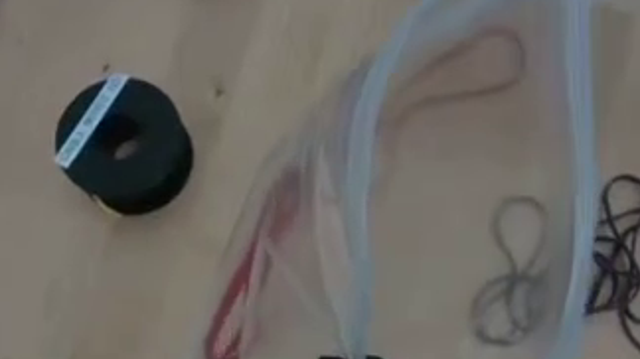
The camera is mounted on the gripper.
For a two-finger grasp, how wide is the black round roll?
7.2 centimeters

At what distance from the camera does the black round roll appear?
34.6 centimeters

